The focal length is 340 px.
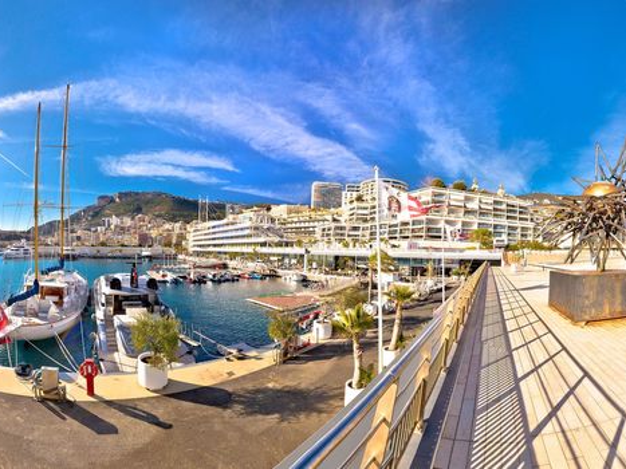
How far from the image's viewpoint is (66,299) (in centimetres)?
2188

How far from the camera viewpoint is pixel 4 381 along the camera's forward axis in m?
9.53

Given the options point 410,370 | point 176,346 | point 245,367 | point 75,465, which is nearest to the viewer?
point 410,370

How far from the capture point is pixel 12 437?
713 cm

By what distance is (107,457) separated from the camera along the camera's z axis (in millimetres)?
6851

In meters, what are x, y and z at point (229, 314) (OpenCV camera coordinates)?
(-8.33, 7.88, 32.92)

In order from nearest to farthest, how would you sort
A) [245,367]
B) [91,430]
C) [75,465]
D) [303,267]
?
[75,465], [91,430], [245,367], [303,267]

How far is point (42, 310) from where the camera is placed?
818 inches

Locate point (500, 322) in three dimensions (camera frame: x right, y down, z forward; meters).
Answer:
(5.51, 2.65, 10.92)

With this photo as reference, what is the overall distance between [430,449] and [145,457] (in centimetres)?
625

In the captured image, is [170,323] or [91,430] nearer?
[91,430]

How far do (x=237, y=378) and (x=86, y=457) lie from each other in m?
5.20

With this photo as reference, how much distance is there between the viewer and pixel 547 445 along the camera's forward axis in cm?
392

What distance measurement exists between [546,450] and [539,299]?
47.9 ft

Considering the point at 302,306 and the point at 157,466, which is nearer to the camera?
the point at 157,466

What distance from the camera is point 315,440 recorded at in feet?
5.35

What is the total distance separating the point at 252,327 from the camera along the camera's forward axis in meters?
27.8

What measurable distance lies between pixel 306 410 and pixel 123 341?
456 inches

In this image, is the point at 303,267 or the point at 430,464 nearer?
the point at 430,464

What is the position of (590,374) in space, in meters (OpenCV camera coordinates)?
(4.49, 2.31, 6.14)

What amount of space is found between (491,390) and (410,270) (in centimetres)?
6101

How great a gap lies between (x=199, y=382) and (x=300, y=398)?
133 inches

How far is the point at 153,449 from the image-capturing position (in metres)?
7.24
